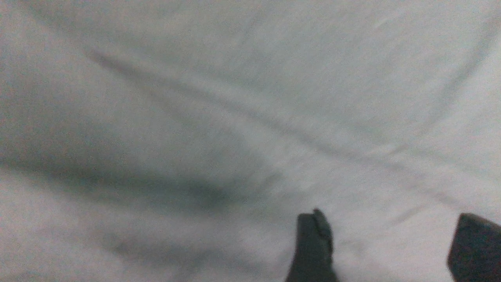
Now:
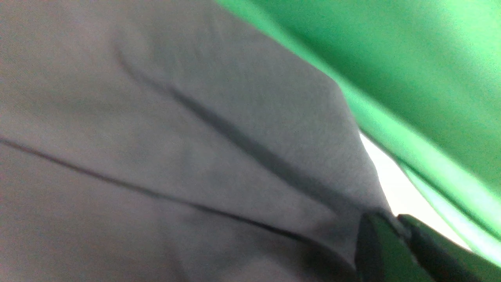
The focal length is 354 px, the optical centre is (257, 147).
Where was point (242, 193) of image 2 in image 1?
out of view
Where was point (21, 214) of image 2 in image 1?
out of view
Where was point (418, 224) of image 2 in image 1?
on the gripper
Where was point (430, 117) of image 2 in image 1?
out of view
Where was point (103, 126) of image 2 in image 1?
out of view
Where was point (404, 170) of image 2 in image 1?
out of view
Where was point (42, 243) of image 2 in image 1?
out of view
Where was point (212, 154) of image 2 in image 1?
out of view
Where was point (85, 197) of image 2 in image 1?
out of view
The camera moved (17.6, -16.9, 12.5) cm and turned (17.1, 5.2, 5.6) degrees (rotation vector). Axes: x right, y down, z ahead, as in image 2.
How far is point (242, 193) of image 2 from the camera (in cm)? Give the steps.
In image 1: out of view, so can't triangulate
Depth: about 17.3 cm
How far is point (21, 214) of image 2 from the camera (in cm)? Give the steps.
In image 1: out of view, so can't triangulate
Depth: about 16.5 cm
